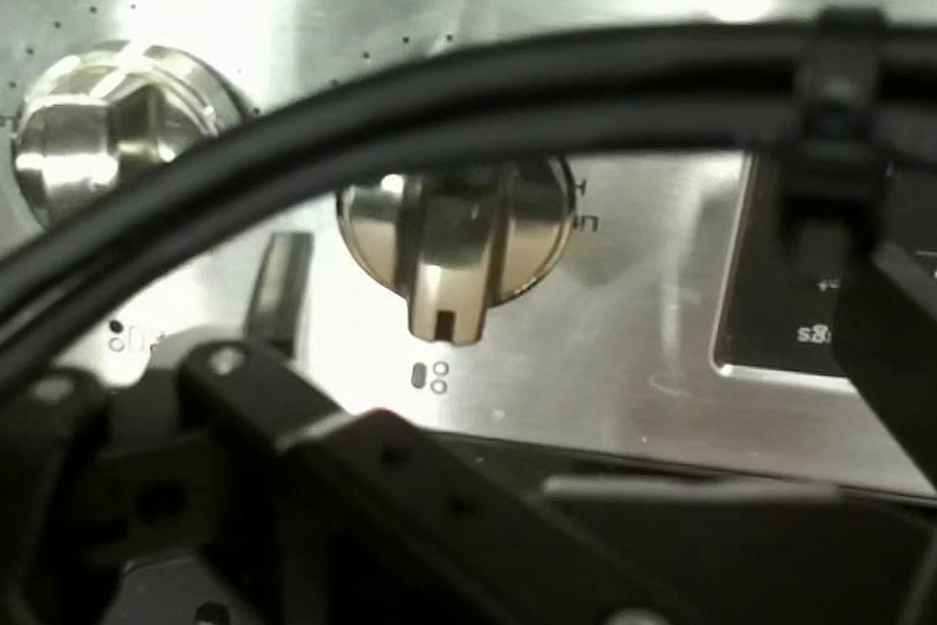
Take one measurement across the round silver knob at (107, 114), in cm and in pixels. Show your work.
Physical size ≈ 4.5 cm
Edge pixels: (13, 166), (201, 63)
Size in the image = √((201 − 13)² + (166 − 63)²) = 214 px
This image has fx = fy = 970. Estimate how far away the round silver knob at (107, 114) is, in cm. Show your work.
Depth = focal length × physical size ÷ size in the image = 970 × 4.5 ÷ 214 = 20.4 cm
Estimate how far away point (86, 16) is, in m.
0.214
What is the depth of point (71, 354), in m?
0.241
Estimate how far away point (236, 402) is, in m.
0.108
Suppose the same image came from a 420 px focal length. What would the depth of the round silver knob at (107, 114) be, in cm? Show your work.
Depth = focal length × physical size ÷ size in the image = 420 × 4.5 ÷ 214 = 8.8 cm
